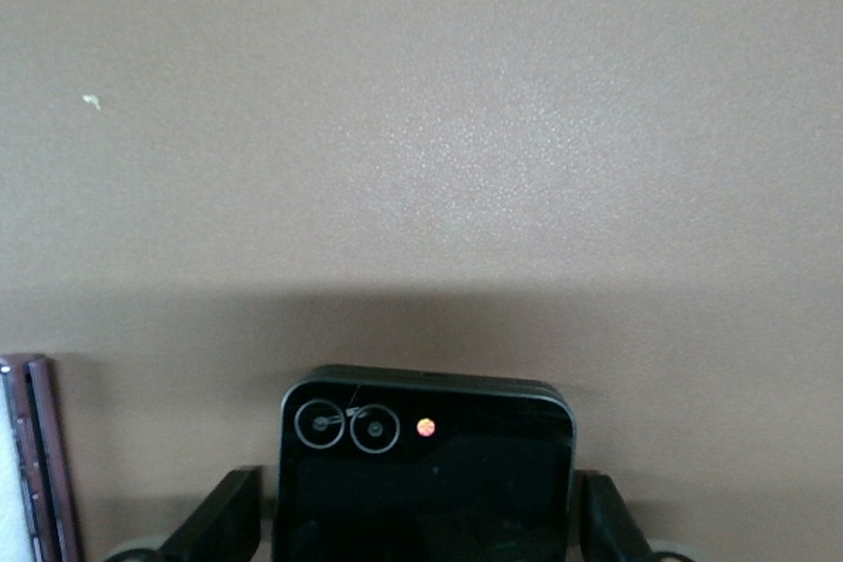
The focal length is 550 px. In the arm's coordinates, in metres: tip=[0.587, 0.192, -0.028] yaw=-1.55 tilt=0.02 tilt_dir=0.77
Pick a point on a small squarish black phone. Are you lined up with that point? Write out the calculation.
Small squarish black phone: at (431, 463)
Spot straight below the gripper: (422, 485)
Gap right in the image ≈ 0.005 m
Gap up in the image ≈ 0.020 m
Image right, in the arm's axes = (cos(yaw), sin(yaw)) = (cos(-1.55), sin(-1.55)) = (0.021, -1.000)
Image up, in the arm's axes = (-sin(yaw), cos(yaw)) = (1.000, 0.021)
Move = gap right × image right + gap up × image up = 0.005 × (0.021, -1.000) + 0.020 × (1.000, 0.021) = (0.020, -0.005) m
Goal = tip + move = (0.587, 0.192) + (0.020, -0.005) = (0.607, 0.187) m
Distance to move = √(0.020² + (-0.005)²) = 0.021 m
Lined up (within 0.02 m)? 0.021 ≥ 0.02, so no
